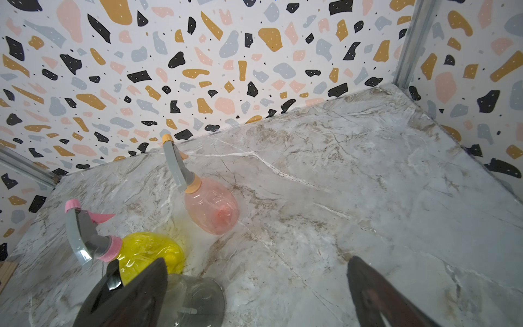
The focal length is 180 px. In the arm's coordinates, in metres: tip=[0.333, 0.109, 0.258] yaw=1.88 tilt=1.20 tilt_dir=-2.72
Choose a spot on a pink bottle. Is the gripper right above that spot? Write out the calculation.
Pink bottle: at (211, 205)
Spot straight below the gripper: (302, 311)
Gap right in the picture: about -0.128 m
Gap up in the picture: about 0.133 m
Picture right, in the arm's axes = (cos(yaw), sin(yaw)) = (cos(1.88), sin(1.88)) = (-0.304, 0.953)
Picture up, in the arm's axes = (-sin(yaw), cos(yaw)) = (-0.953, -0.304)
Move = gap right * picture right + gap up * picture up = -0.128 * (-0.304, 0.953) + 0.133 * (-0.953, -0.304) = (-0.088, -0.162) m
Target = tip + move = (0.333, 0.109) + (-0.088, -0.162) = (0.245, -0.053) m
Distance to move = sqrt((-0.088)^2 + (-0.162)^2) = 0.184 m
Lined up (within 0.02 m)? 0.184 >= 0.02, so no
